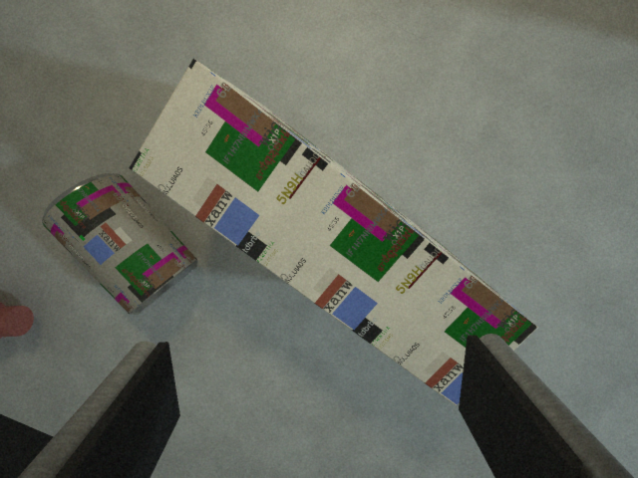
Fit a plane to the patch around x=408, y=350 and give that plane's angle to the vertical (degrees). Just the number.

90

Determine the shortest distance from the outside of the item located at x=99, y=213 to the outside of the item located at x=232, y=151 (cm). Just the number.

7.3

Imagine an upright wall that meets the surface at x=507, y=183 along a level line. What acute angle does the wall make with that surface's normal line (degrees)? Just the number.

0

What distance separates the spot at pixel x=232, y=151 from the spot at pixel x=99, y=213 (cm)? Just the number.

16.9

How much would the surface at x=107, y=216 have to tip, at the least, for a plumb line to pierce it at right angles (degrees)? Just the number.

40

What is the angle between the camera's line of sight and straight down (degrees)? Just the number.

14

